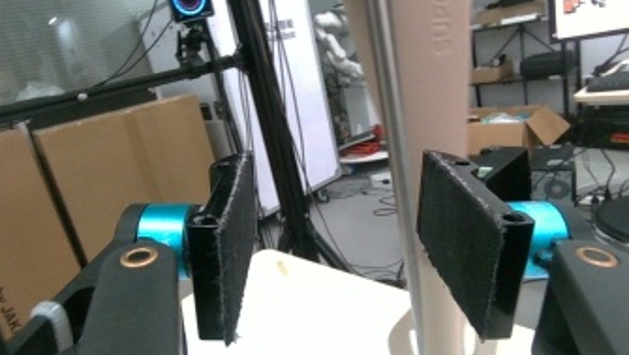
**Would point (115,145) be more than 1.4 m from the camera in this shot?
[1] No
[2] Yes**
[2]

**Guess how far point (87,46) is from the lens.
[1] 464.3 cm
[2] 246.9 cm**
[2]

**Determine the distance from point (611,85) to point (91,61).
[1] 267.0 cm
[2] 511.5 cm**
[1]

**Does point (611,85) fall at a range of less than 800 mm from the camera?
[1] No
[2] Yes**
[1]

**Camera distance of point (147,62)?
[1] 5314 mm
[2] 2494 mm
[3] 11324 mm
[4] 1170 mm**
[2]

